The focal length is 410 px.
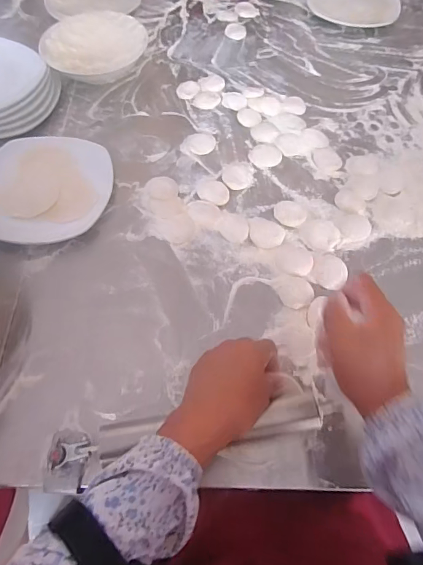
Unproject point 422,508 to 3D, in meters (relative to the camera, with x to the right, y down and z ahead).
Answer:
(0.144, 0.152, 0.308)

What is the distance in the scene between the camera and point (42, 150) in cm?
56.0

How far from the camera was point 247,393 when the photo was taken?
1.176ft

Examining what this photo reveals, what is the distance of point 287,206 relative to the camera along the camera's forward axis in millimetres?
543

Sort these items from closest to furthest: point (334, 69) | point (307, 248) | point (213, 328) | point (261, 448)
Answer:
point (261, 448) → point (213, 328) → point (307, 248) → point (334, 69)

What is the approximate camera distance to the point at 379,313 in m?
0.346

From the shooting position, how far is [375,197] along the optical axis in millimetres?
560

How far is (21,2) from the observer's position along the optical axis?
762 millimetres

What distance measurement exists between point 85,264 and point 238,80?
40.8cm

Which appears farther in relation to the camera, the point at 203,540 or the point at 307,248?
the point at 307,248

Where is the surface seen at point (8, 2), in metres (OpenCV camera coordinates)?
(-0.409, -0.564, 0.758)

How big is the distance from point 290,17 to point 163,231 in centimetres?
54.8

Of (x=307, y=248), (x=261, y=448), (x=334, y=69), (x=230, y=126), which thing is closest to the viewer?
(x=261, y=448)

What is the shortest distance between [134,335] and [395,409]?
10.33 inches

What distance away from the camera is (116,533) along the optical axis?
0.270 metres

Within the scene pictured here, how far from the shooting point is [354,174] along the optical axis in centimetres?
57.8

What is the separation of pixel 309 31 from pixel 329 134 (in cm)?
27.7

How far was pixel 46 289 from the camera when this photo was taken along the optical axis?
486mm

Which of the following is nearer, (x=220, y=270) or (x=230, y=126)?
(x=220, y=270)

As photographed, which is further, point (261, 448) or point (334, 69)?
point (334, 69)

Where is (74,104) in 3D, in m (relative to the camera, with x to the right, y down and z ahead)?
(-0.220, -0.287, 0.627)

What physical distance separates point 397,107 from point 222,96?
0.284 m

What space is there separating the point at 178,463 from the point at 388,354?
0.604 feet
